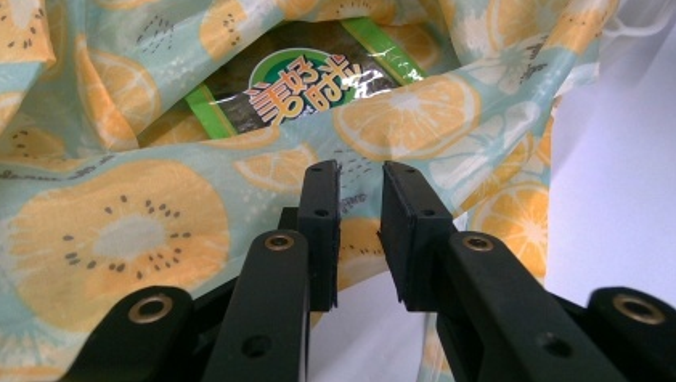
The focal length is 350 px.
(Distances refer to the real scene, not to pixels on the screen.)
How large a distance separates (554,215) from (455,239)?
128mm

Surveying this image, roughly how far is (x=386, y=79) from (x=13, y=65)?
5.32 inches

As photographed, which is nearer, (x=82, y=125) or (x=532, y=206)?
(x=82, y=125)

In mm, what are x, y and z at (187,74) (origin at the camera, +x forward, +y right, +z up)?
(140, -61, 47)

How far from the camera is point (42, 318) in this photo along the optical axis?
7.3 cm

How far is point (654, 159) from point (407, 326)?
168 mm

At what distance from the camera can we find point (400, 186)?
86 millimetres

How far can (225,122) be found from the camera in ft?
0.478

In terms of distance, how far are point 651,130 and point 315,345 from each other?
216mm

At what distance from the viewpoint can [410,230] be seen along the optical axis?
0.246 ft

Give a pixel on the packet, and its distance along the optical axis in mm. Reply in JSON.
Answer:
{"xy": [309, 87], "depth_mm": 164}

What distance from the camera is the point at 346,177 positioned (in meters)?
0.106

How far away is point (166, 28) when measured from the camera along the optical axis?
139 millimetres

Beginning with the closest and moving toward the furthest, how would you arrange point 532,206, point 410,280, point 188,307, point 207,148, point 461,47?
point 188,307 < point 410,280 < point 207,148 < point 532,206 < point 461,47

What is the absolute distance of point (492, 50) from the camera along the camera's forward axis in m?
0.150

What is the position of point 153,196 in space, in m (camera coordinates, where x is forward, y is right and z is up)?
(0.088, -0.047, -0.001)

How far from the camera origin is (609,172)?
18.3cm

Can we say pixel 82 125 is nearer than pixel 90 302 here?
No
